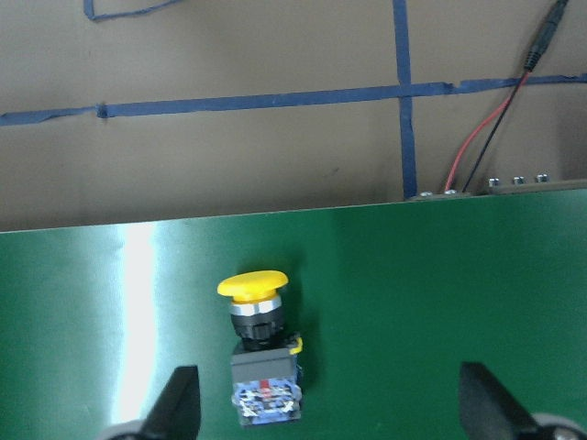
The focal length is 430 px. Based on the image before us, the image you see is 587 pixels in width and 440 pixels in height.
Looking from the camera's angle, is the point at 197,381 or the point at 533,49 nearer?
the point at 197,381

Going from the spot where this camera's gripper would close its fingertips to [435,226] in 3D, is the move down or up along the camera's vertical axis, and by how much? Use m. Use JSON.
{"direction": "up", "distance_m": 0.054}

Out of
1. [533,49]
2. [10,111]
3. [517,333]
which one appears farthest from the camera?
[10,111]

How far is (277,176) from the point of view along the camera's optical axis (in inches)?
12.91

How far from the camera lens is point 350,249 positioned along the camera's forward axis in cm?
25.5

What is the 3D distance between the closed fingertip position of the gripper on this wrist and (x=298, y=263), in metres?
0.101

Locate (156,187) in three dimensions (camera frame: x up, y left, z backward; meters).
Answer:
(0.025, 0.108, -0.332)

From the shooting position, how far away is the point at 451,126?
12.67 inches

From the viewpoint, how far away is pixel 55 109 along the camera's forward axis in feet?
1.109

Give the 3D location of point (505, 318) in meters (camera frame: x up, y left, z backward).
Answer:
(-0.057, -0.123, -0.248)

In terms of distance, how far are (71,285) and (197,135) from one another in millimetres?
141

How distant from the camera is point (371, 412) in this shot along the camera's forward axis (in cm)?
25.0

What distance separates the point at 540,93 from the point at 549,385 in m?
0.208

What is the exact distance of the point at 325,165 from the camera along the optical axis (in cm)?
32.6

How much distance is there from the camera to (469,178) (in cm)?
31.7

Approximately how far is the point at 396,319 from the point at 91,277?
0.614 feet

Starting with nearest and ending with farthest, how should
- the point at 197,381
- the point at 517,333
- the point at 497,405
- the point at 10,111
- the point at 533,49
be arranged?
the point at 497,405, the point at 197,381, the point at 517,333, the point at 533,49, the point at 10,111

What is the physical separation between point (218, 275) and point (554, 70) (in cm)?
28.8

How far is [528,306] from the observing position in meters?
0.248

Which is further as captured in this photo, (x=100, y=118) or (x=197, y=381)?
(x=100, y=118)

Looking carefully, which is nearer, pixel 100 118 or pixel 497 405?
pixel 497 405

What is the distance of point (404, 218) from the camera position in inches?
9.96

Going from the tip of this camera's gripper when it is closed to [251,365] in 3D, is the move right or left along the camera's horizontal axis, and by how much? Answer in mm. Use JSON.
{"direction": "left", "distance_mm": 36}

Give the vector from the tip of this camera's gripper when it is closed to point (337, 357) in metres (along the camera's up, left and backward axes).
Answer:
(-0.024, -0.013, -0.093)

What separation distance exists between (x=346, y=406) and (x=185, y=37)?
0.290 metres

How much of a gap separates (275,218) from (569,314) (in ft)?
0.590

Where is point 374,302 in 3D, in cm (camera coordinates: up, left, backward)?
(-4.9, -4.7, -25.3)
